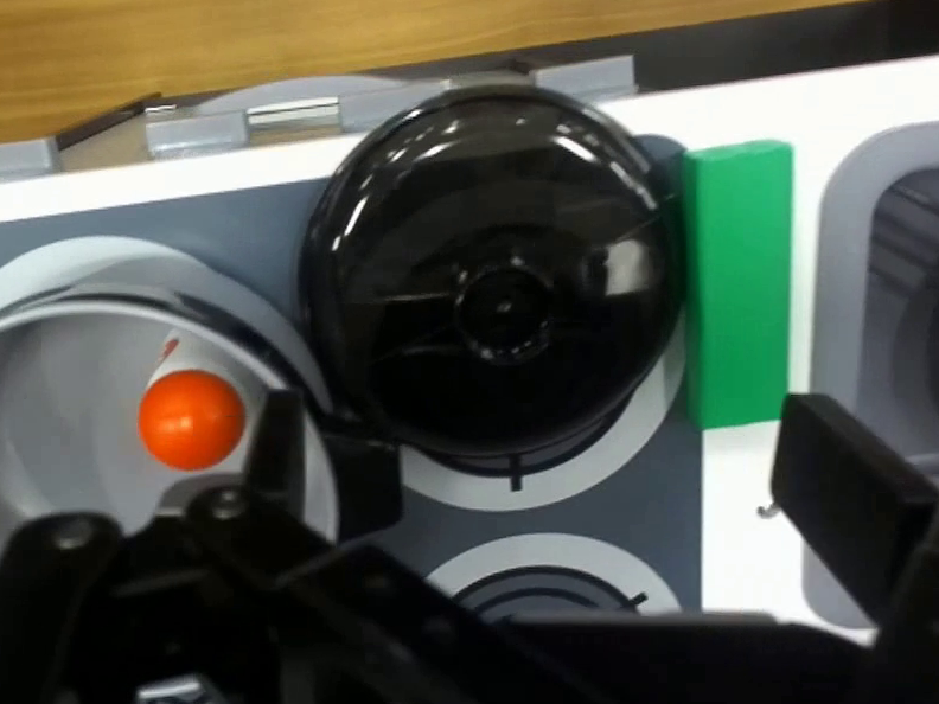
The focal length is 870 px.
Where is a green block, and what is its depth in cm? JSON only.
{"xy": [739, 283], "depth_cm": 26.8}
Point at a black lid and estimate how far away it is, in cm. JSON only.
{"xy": [503, 267], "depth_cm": 26.5}
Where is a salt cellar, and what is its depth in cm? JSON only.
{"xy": [190, 421], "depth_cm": 23.7}
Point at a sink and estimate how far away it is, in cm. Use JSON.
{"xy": [844, 276], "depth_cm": 28.4}
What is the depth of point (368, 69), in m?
0.754
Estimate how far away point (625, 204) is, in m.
0.264
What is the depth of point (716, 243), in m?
0.264
